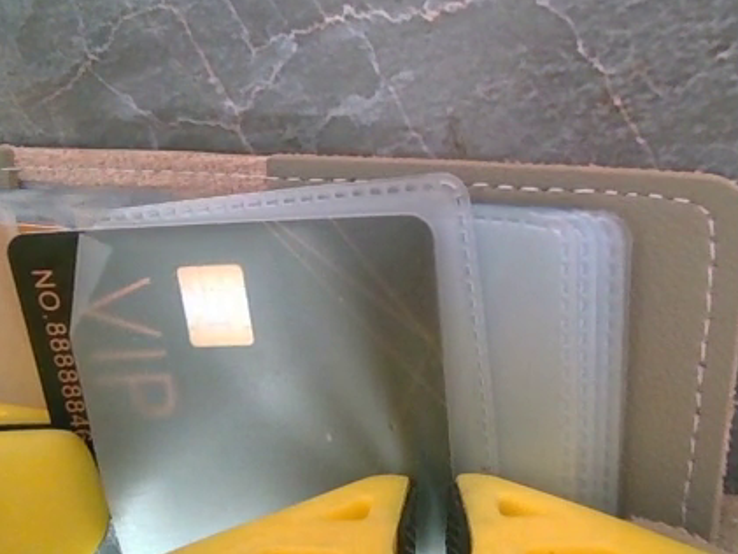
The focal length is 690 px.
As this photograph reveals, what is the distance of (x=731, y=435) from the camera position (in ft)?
0.263

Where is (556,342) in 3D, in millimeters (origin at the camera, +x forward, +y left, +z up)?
(78, -22, -8)

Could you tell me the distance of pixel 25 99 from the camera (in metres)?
0.106

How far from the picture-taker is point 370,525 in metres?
0.075

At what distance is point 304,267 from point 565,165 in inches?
1.32

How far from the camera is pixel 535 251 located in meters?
0.076

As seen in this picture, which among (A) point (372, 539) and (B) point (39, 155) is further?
(B) point (39, 155)

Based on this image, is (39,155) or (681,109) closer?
(681,109)

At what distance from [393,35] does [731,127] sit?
0.040 m

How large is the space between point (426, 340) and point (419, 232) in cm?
1.4

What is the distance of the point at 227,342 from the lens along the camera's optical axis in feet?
0.302

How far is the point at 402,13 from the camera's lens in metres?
0.079

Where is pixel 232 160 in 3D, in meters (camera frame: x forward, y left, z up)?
(0.093, 0.018, 0.016)

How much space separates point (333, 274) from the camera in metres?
0.084

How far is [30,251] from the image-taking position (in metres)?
0.095

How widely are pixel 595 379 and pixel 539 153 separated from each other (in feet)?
0.089

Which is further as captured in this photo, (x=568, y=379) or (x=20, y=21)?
(x=20, y=21)

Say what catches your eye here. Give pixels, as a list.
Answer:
- clear sleeve [465, 286]
